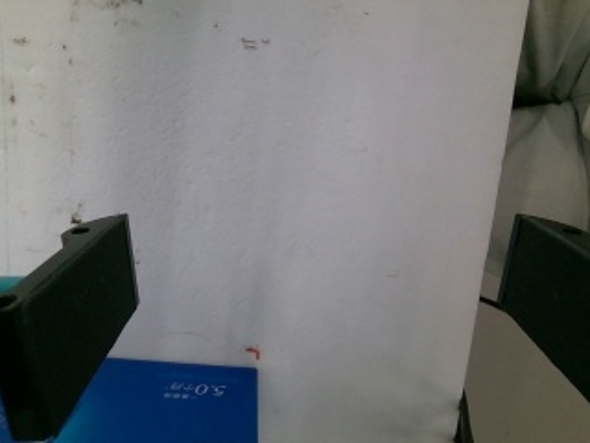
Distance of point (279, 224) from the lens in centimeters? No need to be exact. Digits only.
25
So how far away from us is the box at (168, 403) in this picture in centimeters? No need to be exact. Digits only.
21
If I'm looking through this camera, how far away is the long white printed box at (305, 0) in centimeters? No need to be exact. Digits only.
not found
